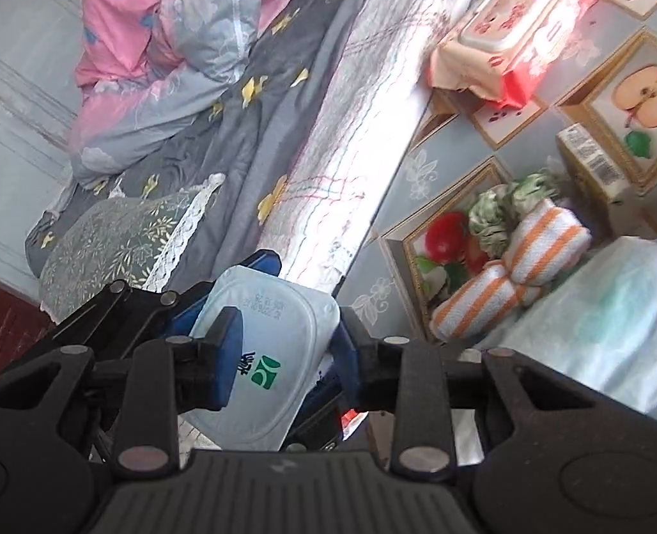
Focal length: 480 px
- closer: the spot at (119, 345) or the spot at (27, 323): the spot at (119, 345)
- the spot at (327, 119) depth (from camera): 56.1 centimetres
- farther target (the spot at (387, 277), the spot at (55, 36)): the spot at (55, 36)
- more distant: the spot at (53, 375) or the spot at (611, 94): the spot at (611, 94)
